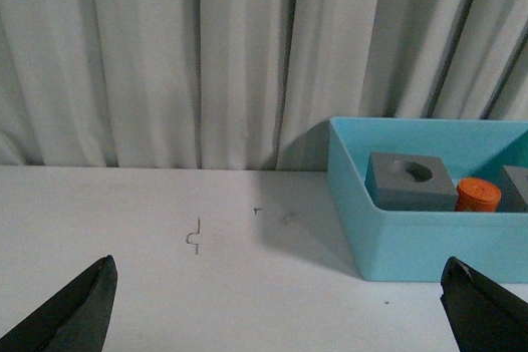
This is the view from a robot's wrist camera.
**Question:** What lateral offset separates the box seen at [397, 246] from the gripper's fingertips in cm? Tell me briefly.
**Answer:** About 16.0 cm right, I think.

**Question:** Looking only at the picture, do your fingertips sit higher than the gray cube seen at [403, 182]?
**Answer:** No.

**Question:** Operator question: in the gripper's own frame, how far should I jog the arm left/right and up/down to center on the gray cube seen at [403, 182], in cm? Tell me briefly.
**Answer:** Shift 19.2 cm right and 17.3 cm down.

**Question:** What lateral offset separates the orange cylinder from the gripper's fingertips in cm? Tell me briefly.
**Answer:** About 27.0 cm right, I think.

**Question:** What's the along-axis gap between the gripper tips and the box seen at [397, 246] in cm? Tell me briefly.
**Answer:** The box seen at [397, 246]: 24.6 cm.

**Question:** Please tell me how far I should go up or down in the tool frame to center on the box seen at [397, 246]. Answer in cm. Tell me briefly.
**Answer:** Go 20.0 cm down.

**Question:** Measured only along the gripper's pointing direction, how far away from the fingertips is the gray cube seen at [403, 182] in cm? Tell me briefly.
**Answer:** Approximately 33.2 cm.

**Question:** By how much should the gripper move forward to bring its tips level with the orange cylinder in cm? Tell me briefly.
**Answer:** Roughly 30.4 cm.

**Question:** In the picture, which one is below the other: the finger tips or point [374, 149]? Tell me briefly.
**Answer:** The finger tips appear below point [374, 149] in the picture.

